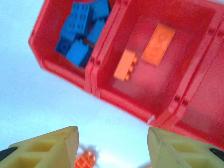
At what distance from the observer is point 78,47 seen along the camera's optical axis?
0.246m

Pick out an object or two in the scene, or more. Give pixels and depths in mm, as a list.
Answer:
- long red plastic tray (115, 101): 226 mm

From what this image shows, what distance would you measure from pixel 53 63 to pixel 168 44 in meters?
0.206

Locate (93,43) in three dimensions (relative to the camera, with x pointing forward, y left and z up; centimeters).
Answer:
(25.7, 3.4, 7.5)

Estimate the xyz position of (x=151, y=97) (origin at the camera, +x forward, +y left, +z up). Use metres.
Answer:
(0.245, -0.071, -0.025)

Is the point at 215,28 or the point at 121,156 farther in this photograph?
the point at 121,156

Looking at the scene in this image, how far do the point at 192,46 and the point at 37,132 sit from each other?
34.1 centimetres

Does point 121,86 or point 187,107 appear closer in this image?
point 187,107

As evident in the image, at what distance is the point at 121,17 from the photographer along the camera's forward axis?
0.600ft

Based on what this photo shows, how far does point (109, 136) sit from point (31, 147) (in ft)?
0.704

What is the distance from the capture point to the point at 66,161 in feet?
0.238

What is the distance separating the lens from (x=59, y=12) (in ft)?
0.781

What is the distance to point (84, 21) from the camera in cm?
22.4

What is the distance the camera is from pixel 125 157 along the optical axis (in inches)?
10.13

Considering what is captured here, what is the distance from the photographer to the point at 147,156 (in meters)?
0.248

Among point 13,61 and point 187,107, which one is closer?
point 187,107

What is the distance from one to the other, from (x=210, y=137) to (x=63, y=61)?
0.293 meters

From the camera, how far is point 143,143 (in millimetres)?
250
